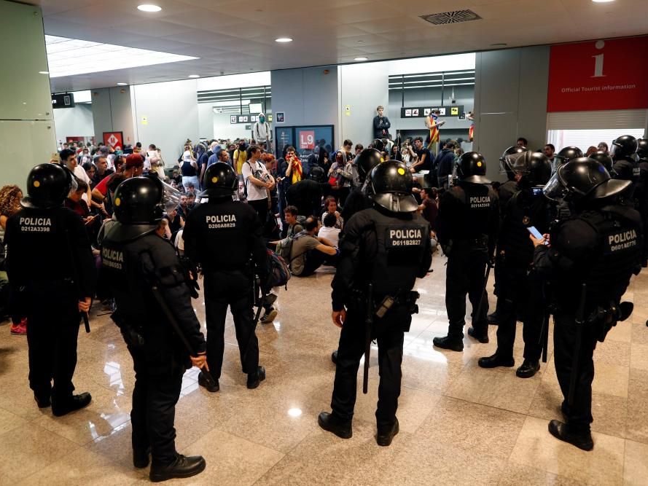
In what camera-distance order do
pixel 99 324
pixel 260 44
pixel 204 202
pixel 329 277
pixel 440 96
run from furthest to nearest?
pixel 440 96, pixel 260 44, pixel 329 277, pixel 99 324, pixel 204 202

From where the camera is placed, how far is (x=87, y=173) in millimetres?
9152

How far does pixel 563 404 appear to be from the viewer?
3.27 metres

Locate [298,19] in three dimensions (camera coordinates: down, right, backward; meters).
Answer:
(-3.34, -0.38, -7.41)

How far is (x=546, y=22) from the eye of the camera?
25.5 feet

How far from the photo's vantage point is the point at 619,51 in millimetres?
9468

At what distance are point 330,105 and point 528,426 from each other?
1101 cm

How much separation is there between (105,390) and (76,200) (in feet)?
7.53

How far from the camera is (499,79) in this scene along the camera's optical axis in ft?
35.2

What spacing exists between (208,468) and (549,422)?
224cm

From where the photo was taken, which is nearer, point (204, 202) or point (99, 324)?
point (204, 202)

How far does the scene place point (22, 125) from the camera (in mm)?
6123

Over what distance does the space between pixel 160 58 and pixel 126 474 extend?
10673mm

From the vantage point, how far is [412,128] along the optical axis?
18.5 metres

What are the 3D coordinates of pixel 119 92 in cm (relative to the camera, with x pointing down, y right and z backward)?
(-510, -689, -1694)

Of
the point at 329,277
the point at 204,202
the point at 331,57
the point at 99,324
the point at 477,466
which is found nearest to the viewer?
the point at 477,466

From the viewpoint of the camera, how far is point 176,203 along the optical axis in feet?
17.6

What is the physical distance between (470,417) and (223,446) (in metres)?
1.68

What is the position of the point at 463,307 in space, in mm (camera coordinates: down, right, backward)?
(579, 1266, -4432)

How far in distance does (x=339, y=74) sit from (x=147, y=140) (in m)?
7.98

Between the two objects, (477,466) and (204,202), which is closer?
(477,466)

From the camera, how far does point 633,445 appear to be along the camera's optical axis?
3053 millimetres

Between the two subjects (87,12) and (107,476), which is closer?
(107,476)
